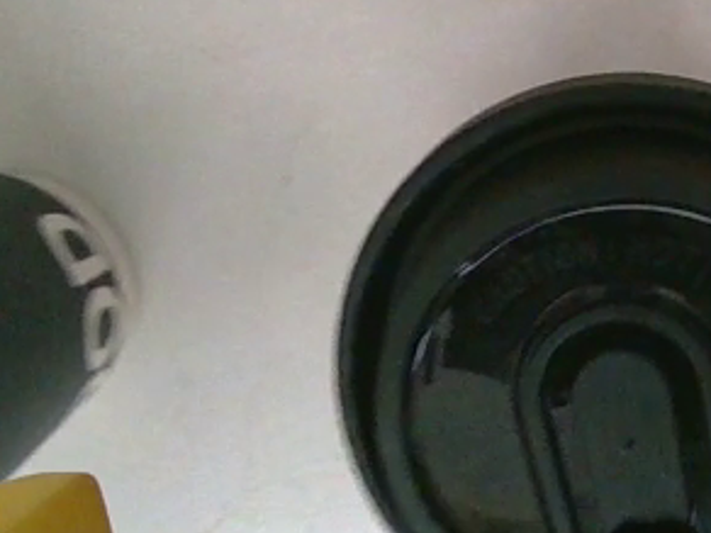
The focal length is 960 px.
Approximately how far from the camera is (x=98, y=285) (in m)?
0.246

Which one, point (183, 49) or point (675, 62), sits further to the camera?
point (183, 49)

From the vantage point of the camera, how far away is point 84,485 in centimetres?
9.8

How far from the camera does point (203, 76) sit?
0.796 feet

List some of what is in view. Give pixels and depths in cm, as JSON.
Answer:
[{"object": "black lid", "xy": [634, 366], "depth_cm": 12.4}]

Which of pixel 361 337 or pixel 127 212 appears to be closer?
pixel 361 337

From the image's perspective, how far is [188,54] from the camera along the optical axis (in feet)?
0.794

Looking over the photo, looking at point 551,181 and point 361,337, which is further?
point 361,337

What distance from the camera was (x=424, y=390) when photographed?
137 millimetres

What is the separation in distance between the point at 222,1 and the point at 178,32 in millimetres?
14

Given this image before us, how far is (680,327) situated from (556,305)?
0.016 m

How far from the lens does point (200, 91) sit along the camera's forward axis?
24.4cm

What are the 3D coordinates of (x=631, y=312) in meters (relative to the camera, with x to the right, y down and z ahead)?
(0.036, 0.006, 0.122)

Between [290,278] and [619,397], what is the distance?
5.35 inches

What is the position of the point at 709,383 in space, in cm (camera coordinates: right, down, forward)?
(4.7, 1.6, 12.2)

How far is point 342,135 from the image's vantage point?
0.778ft

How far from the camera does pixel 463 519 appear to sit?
0.143 metres

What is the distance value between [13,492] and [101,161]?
17.2cm
